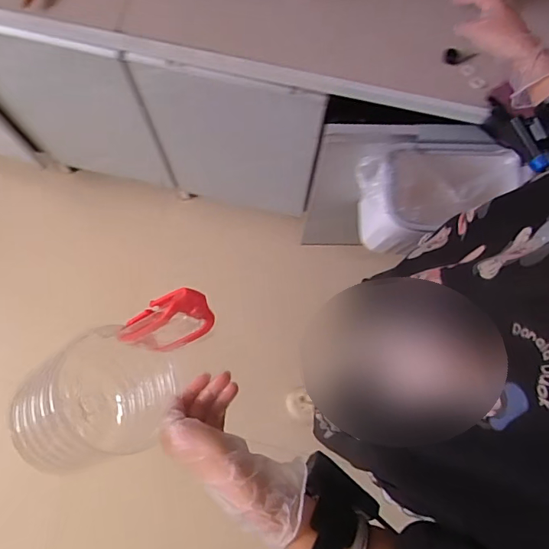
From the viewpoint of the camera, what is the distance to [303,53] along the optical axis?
776 millimetres

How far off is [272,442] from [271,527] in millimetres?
1020

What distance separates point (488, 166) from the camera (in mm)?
819

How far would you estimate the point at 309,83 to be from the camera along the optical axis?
0.787m

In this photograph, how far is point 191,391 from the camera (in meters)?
0.430

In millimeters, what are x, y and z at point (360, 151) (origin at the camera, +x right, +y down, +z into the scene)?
(159, -227, 839)

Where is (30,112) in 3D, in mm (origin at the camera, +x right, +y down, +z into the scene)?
(-615, -408, 1143)

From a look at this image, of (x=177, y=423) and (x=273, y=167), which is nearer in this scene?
(x=177, y=423)

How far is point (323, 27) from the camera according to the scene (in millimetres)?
792

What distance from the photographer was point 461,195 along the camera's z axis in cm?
81.4

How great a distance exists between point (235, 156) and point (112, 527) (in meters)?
1.406

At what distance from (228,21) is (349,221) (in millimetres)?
577

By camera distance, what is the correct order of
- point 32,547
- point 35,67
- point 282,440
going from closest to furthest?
point 35,67
point 282,440
point 32,547

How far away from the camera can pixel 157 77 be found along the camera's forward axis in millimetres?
868

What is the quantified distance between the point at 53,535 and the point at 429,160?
167.9 centimetres

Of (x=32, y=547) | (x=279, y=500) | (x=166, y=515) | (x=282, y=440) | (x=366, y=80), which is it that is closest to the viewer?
(x=279, y=500)

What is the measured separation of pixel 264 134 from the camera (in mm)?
982

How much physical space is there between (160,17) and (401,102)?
0.433m

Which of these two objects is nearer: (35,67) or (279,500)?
(279,500)

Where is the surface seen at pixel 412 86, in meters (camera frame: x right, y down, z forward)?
(0.235, -0.319, 0.771)

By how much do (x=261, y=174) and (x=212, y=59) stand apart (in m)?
0.386

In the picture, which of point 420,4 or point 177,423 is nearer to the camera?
point 177,423

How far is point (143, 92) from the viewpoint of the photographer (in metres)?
0.926
